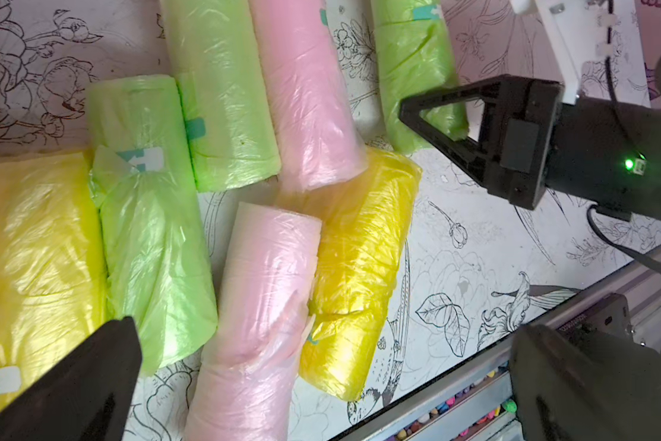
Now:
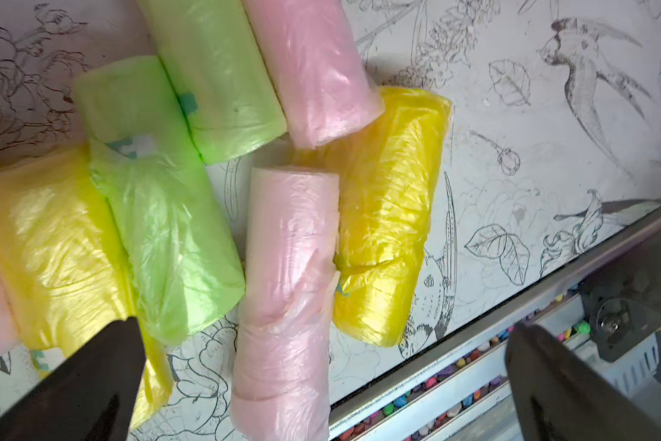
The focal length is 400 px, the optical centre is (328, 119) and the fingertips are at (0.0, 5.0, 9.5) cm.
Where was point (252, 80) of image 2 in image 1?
[258, 118]
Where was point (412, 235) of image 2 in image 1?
[382, 288]
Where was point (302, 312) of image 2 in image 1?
[276, 353]
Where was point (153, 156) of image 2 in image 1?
[159, 172]
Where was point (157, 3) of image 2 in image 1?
[186, 32]
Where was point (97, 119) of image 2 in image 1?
[112, 126]
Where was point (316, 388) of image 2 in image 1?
[278, 439]
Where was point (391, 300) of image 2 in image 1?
[357, 351]
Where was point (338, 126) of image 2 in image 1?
[329, 174]
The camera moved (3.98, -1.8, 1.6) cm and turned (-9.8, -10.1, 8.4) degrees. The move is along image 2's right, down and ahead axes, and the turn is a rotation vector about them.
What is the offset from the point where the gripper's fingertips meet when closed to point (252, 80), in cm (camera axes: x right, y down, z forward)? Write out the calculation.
In image 1: (258, 118)
Lens distortion: small
With the camera's turn undone = (258, 118) rotated by (9.8, 10.1, -8.4) degrees = (324, 55)
Shift in x = 324 - 252 = 72 px
Pixels from centre = 324 - 328 = -4 px
Depth = (focal length * move right - pixels from centre * move ahead) / shift = (400 * 3.98 - (-4) * 1.6) / 72 = (1592 - (-6.4)) / 72 = 1598.4 / 72 = 22.2 cm
Right of the camera ≈ -4.3 cm
Down from the camera ≈ -2.0 cm
From the fingertips = (right, down, depth) - fingertips = (-4.3, -2.0, 22.2) - (0.0, 5.0, 9.5) = (-4.3, -7.0, 12.7) cm
Between the fingers? no
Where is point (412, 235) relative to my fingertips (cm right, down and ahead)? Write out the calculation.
In image 1: (382, 288)
Lens distortion: small
With the camera's turn undone = (382, 288) rotated by (9.8, 10.1, -8.4) degrees = (471, 203)
Shift in x = 471 - 412 = 59 px
Pixels from centre = 471 - 328 = 143 px
Depth = (focal length * move right - pixels from centre * move ahead) / shift = (400 * 3.98 - 143 * 1.6) / 59 = (1592 - 228.8) / 59 = 1363.2 / 59 = 23.1 cm
Right of the camera ≈ 4.8 cm
Down from the camera ≈ 6.3 cm
From the fingertips = (right, down, depth) - fingertips = (4.8, 6.3, 23.1) - (0.0, 5.0, 9.5) = (4.8, 1.3, 13.6) cm
Between the fingers? no
